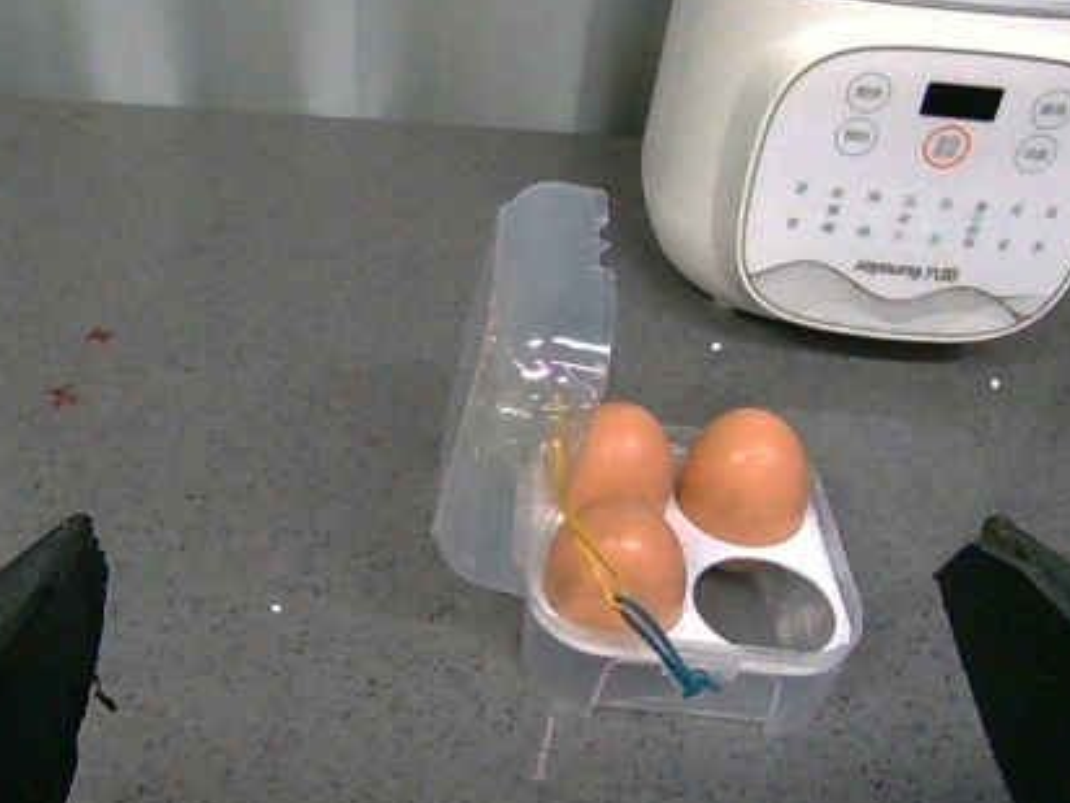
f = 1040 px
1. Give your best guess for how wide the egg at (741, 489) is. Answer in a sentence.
I'd say 3.9 centimeters.
